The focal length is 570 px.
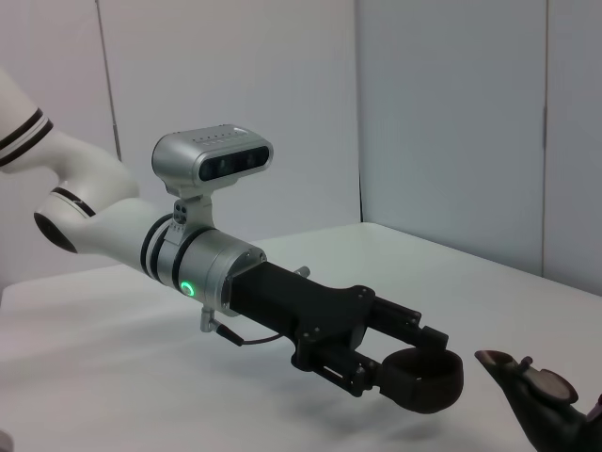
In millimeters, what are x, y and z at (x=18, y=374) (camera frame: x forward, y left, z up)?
(522, 262, -134)

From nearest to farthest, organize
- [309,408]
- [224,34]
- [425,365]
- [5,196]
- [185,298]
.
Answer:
[425,365], [309,408], [185,298], [5,196], [224,34]

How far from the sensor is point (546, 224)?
0.69m

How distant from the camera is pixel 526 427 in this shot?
272mm

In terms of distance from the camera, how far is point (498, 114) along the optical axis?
72.4 cm

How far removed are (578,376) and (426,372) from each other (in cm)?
17.5

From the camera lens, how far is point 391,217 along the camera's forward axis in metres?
0.96

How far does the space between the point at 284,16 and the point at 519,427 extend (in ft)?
2.32

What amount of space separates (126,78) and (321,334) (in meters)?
0.59

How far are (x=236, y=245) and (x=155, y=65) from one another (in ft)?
1.64

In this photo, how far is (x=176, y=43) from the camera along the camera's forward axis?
32.83 inches

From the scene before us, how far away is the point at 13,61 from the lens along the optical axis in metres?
0.75

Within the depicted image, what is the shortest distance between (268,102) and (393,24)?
22.4 centimetres

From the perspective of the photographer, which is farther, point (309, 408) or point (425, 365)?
point (309, 408)

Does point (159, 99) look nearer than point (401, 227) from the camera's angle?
Yes

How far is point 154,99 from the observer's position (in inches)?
32.92

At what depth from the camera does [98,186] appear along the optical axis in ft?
1.55

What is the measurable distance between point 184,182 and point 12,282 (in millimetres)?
521

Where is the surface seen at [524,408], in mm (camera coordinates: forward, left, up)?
(269, -101, -85)

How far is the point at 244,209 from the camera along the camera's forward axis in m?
0.93

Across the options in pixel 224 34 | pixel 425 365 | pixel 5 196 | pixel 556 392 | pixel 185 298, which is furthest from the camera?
pixel 224 34

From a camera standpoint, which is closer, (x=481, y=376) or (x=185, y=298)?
(x=481, y=376)

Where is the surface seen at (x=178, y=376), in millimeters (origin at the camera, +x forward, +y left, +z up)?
(501, 113, -130)
